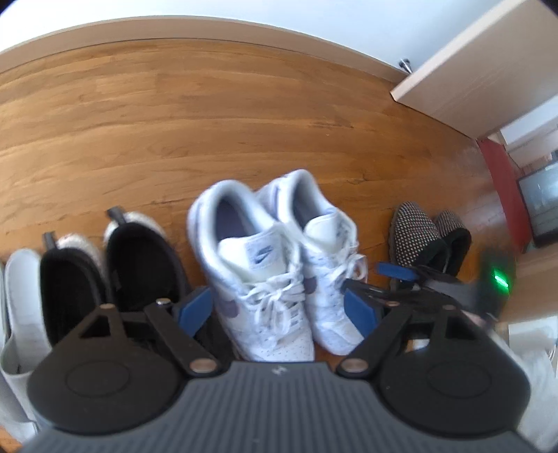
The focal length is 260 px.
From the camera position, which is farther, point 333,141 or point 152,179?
point 333,141

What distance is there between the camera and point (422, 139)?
0.650 meters

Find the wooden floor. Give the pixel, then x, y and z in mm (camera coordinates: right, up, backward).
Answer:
(174, 122), at (-168, 163, -357)

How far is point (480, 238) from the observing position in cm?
66.1

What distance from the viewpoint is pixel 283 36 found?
1.567ft

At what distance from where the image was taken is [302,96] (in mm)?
484

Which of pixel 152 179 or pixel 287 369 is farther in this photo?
pixel 152 179

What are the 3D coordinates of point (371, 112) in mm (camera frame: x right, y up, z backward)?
(228, 286, -575)

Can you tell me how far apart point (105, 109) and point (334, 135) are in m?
0.429

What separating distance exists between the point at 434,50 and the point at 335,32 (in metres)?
0.347

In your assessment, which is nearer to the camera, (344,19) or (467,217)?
(344,19)

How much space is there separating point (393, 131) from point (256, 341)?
59.5 centimetres

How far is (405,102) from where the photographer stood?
667 mm

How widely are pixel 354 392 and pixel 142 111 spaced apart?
0.438 m

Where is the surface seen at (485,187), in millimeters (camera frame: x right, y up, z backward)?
(857, 161, -811)

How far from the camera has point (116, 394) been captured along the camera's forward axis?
0.132 ft

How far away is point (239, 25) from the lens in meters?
0.422

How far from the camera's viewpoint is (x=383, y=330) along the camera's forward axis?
0.243 feet
